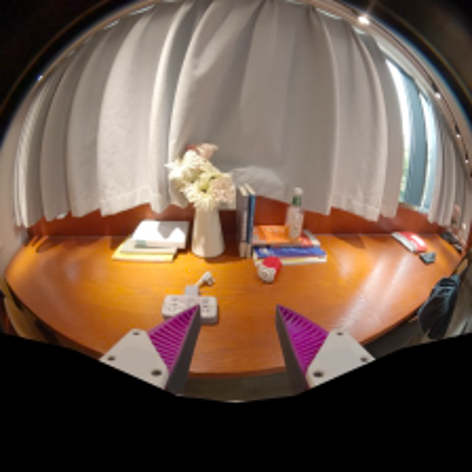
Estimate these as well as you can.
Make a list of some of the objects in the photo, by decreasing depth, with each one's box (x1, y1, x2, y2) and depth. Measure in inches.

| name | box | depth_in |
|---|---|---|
| book | [253, 225, 320, 247] | 29.2 |
| book | [131, 219, 190, 249] | 27.2 |
| book | [253, 247, 327, 261] | 26.8 |
| book | [120, 238, 177, 255] | 26.7 |
| clear plastic bottle | [284, 188, 303, 240] | 26.5 |
| white flower vase | [192, 209, 225, 257] | 25.8 |
| book | [236, 185, 249, 257] | 24.9 |
| book | [112, 242, 175, 261] | 24.9 |
| red and white object | [257, 257, 282, 282] | 21.6 |
| flower bouquet | [166, 143, 236, 257] | 21.0 |
| white power strip | [162, 295, 217, 324] | 17.0 |

